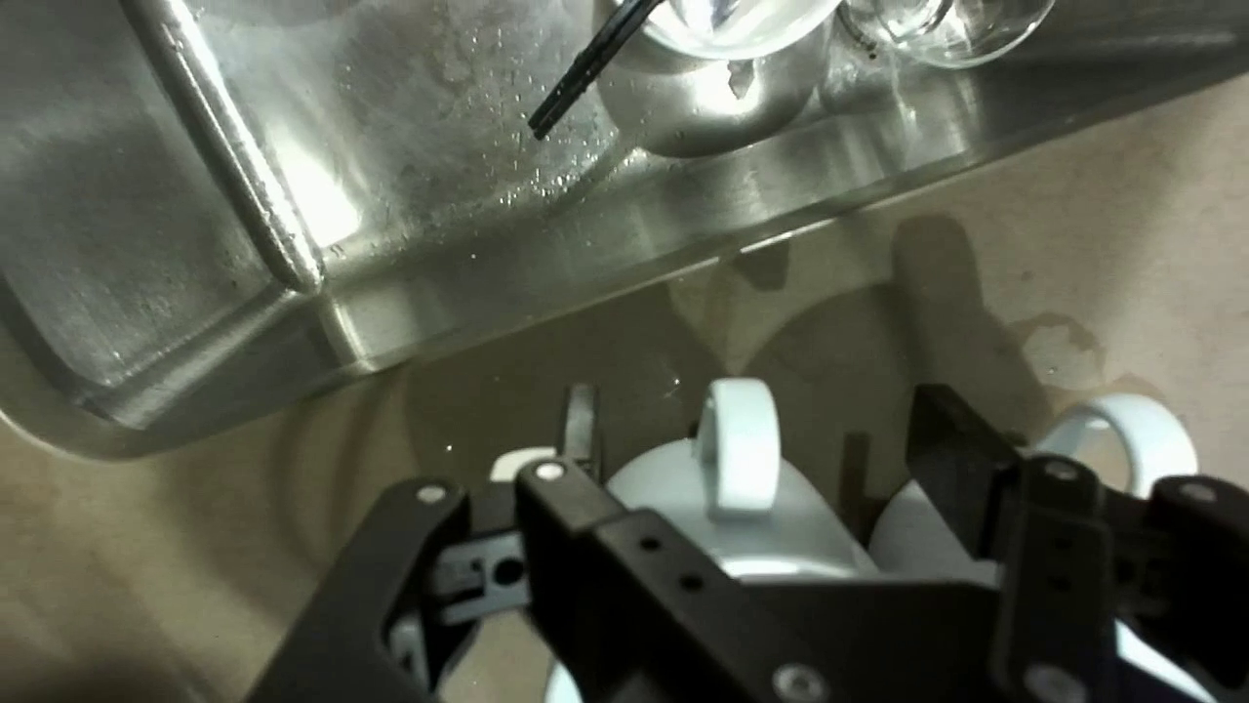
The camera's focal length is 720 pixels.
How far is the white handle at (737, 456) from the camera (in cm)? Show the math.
Real size: about 3.0 cm
Edge pixels: (737, 379), (737, 513)
Apparent size = 513 - 379 = 134 px
Distance from the camera = focal length * real size / apparent size = 720 * 3.0 / 134 = 16.1 cm
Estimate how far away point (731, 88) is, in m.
0.354
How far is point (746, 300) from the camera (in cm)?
20.3
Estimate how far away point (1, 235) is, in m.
0.227
